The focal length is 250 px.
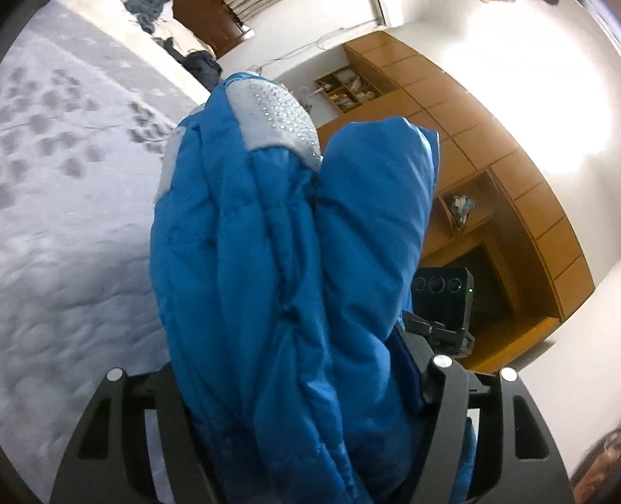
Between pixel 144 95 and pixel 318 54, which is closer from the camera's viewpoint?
pixel 144 95

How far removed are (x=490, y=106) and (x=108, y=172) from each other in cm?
255.4

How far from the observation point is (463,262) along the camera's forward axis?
196.4cm

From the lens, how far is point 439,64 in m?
1.718

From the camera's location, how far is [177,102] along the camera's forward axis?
0.320m

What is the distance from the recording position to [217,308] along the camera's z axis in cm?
6.5

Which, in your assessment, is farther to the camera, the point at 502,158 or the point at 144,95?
the point at 502,158

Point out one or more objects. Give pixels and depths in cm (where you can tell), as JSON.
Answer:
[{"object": "bright blue padded jacket", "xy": [295, 271], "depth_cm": 6.5}, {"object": "grey quilted bedspread", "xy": [50, 215]}, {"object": "stand", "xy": [443, 287], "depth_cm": 25.0}]

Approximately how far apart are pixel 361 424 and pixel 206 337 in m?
0.053

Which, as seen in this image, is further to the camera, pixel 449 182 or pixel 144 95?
pixel 449 182

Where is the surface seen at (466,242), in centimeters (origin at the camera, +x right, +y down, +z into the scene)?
(139.9, -8.8, 190.2)

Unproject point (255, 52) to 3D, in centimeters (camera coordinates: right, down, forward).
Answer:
(-61.4, -222.7, 203.7)

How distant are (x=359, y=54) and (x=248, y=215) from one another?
120.74 inches

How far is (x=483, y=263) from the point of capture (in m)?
1.895

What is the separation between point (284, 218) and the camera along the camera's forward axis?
6.7 centimetres

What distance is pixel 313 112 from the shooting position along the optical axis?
2.792 m

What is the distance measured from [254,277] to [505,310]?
8.301 ft

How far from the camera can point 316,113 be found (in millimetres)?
2770
